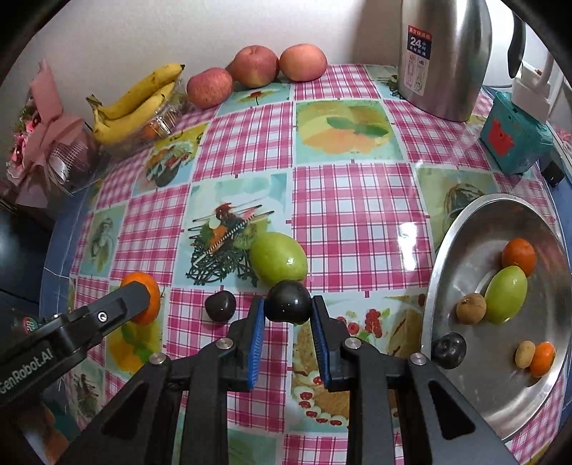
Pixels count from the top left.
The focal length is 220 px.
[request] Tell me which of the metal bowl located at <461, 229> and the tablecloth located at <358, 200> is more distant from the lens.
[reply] The tablecloth
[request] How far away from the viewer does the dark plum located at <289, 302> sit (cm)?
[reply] 11.0cm
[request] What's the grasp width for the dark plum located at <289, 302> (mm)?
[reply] 25mm
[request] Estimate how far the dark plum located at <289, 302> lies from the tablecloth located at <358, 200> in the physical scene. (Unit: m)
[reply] 0.124m
